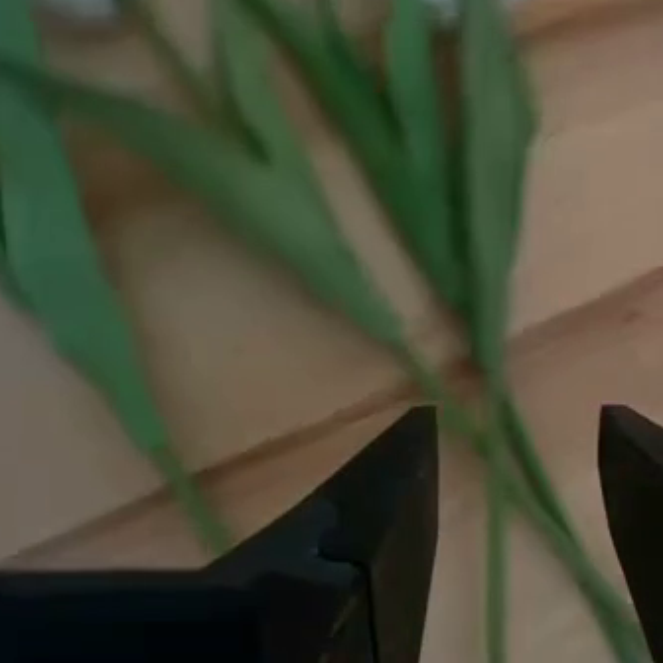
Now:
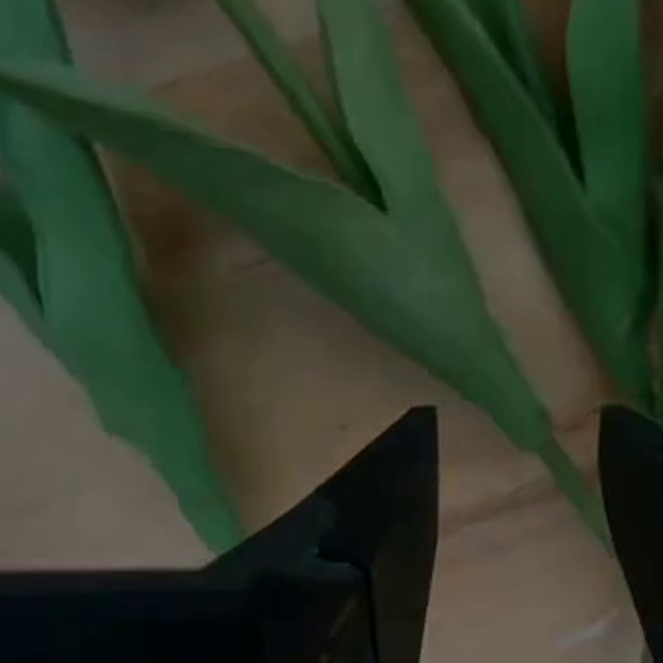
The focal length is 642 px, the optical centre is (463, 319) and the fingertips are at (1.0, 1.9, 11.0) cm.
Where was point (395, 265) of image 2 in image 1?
[278, 209]
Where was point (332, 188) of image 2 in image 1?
[232, 146]
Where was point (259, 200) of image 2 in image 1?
[182, 156]
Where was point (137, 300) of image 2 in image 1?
[89, 238]
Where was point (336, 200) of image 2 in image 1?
[235, 155]
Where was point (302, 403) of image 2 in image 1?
[209, 327]
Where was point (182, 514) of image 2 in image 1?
[122, 432]
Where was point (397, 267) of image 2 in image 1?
[279, 211]
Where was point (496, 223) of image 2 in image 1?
[347, 191]
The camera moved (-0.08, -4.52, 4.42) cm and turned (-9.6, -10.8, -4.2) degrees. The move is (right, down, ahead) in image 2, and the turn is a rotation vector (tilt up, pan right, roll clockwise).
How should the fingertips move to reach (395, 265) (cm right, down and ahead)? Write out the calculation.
Match in image 1: (278, 209)
Lens distortion: small
Corrected for the turn = (278, 209) rotated by (9.6, 10.8, 4.2) degrees = (411, 90)
Parallax in y = 90 - 265 = -175 px
Pixels from centre = 90 - 319 = -229 px
Depth = (focal length * move down - pixels from centre * move ahead) / parallax = (642 * (-4.52) - (-229) * 4.42) / (-175) = (-2901.84 - (-1012.18)) / (-175) = -1889.66 / (-175) = 10.8 cm
Right of the camera = (x - centre x) * depth / focal length = (395 - 463) * 10.8 / 642 = -1.1 cm
Down from the camera = (y - centre y) * depth / focal length = (265 - 319) * 10.8 / 642 = -0.9 cm
From the fingertips = (right, down, depth) - fingertips = (-1.1, -0.9, 10.8) - (1.0, 1.9, 11.0) = (-2.1, -2.8, -0.2) cm
Is that point where the fingertips would close? no
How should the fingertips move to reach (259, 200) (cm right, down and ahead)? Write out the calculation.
Match in image 1: (182, 156)
Lens distortion: small
Corrected for the turn = (182, 156) rotated by (9.6, 10.8, 4.2) degrees = (321, 33)
Parallax in y = 33 - 200 = -167 px
Pixels from centre = 33 - 319 = -286 px
Depth = (focal length * move down - pixels from centre * move ahead) / parallax = (642 * (-4.52) - (-286) * 4.42) / (-167) = (-2901.84 - (-1264.12)) / (-167) = -1637.72 / (-167) = 9.8 cm
Right of the camera = (x - centre x) * depth / focal length = (259 - 463) * 9.8 / 642 = -3.1 cm
Down from the camera = (y - centre y) * depth / focal length = (200 - 319) * 9.8 / 642 = -1.8 cm
From the fingertips = (right, down, depth) - fingertips = (-3.1, -1.8, 9.8) - (1.0, 1.9, 11.0) = (-4.1, -3.7, -1.2) cm
Is that point where the fingertips would close? no
